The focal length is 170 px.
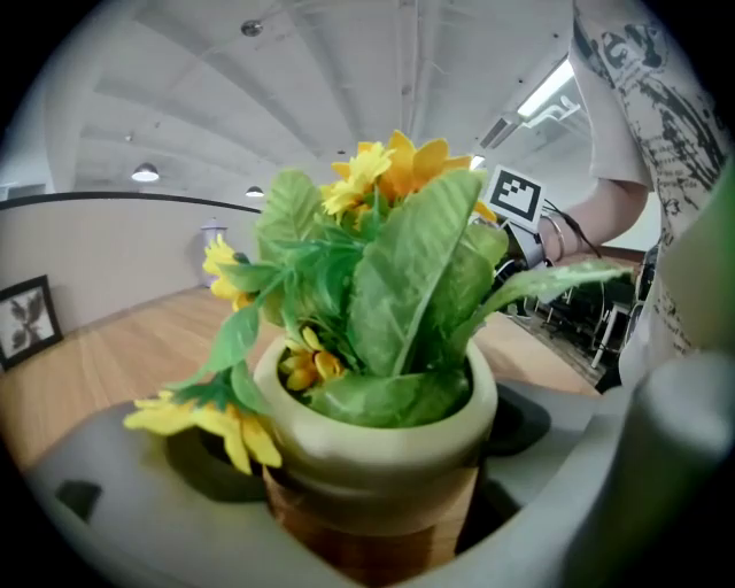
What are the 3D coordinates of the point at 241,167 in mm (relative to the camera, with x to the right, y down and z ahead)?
(-3858, -3774, 3881)

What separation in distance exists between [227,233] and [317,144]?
497.7 cm

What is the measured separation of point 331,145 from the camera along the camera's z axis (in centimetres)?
376.7

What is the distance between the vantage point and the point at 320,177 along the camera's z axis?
4749 millimetres

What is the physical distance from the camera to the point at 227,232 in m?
0.465

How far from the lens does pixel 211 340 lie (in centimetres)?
17.0

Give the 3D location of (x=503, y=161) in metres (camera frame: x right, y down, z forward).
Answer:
(3.164, -3.044, 2.857)

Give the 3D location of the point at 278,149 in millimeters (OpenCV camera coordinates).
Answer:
(-2453, -3849, 3616)

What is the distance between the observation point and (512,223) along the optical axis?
13.8 centimetres

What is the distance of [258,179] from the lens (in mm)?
4455

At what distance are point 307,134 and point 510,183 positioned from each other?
5096mm

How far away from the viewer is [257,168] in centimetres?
423.6

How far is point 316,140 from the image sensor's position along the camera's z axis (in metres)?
3.512

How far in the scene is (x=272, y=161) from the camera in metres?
4.116
